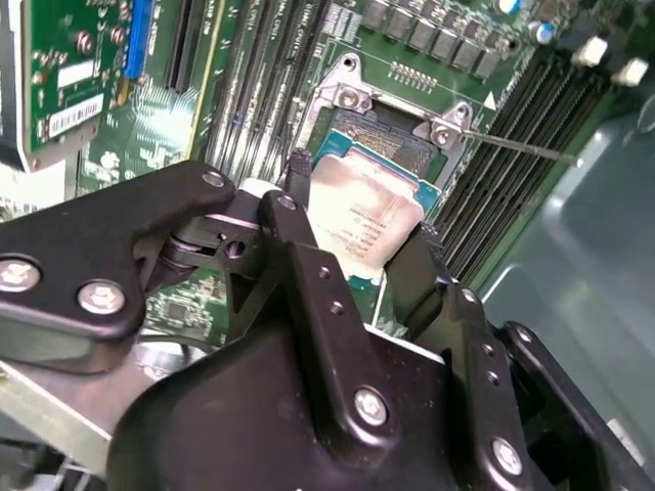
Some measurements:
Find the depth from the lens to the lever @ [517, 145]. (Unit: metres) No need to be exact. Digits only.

0.19

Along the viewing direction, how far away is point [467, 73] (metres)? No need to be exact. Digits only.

0.18

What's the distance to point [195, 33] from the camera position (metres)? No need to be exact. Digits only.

0.17

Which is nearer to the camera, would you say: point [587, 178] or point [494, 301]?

point [587, 178]

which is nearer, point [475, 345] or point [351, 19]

point [475, 345]

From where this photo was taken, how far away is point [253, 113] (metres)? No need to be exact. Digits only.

0.18

